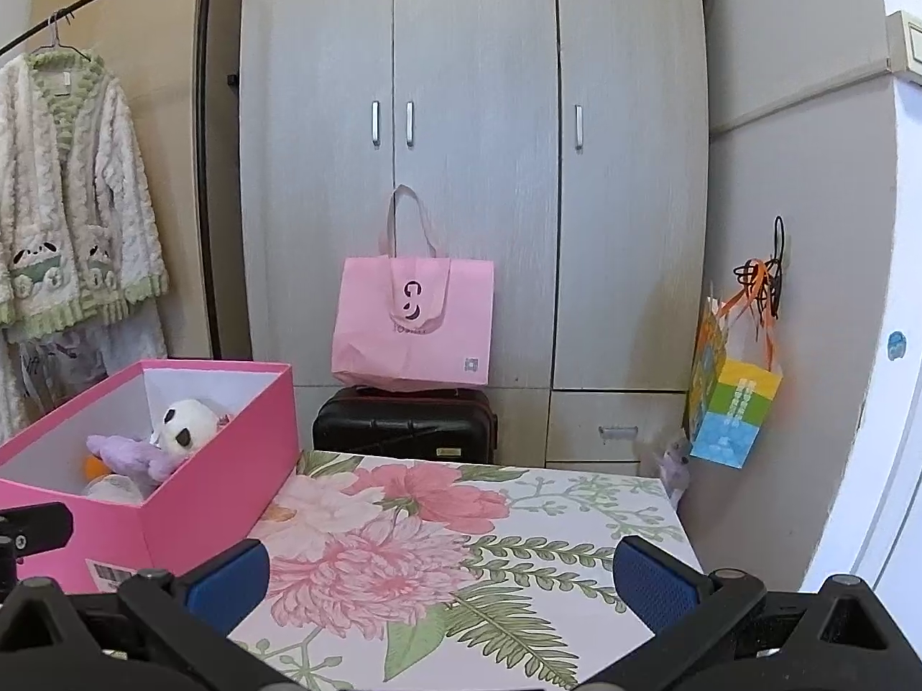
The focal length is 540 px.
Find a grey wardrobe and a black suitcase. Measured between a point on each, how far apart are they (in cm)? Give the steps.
Grey wardrobe: at (475, 129), depth ≈ 100.4 cm
Black suitcase: at (407, 424), depth ≈ 102.6 cm
Gap across the image ≈ 62.9 cm
Depth gap = 102.6 − 100.4 = 2.2 cm
Total distance = √(gap across the image² + depth gap²) = √(62.9² + 2.2²) = 62.9 cm
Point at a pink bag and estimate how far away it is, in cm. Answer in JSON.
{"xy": [414, 327], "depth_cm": 104.8}
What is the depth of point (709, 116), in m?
1.008
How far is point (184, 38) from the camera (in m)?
0.999
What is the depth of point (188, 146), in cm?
111.7
